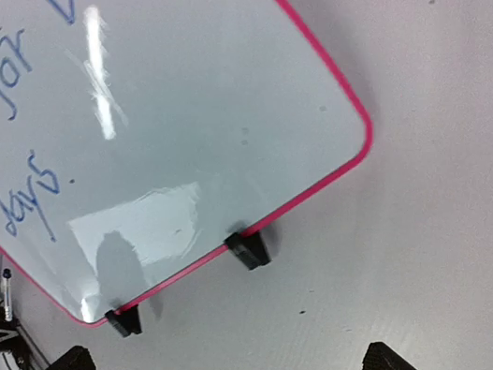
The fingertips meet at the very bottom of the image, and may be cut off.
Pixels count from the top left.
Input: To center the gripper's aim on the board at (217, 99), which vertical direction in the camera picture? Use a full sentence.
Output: Judging by the wrist camera, the tool tip reaches alignment with the board at (217, 99) by moving up.
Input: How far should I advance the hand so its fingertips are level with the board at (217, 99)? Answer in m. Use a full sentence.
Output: Measured along the approach axis, the fingertips are short of the board at (217, 99) by 0.151 metres.
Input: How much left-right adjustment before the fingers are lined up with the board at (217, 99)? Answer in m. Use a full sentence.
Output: Measured left/right from the fingertips, the board at (217, 99) sits 0.009 metres to the left.
